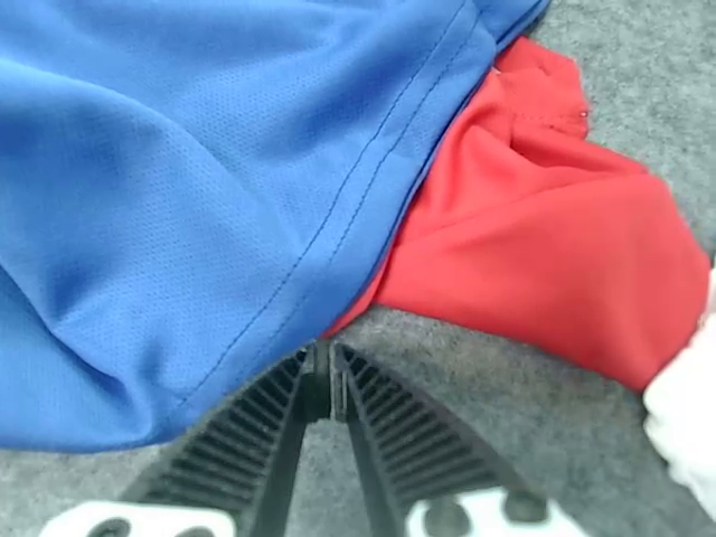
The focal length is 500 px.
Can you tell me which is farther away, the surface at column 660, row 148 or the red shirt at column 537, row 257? The surface at column 660, row 148.
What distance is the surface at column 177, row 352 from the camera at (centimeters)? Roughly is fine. About 13 cm.
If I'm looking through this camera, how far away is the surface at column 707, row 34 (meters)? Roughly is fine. About 0.20 m.
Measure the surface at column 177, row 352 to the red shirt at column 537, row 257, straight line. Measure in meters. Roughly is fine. About 0.10 m.
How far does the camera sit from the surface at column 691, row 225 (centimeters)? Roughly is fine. About 17 cm.
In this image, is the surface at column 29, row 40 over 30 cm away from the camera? No.
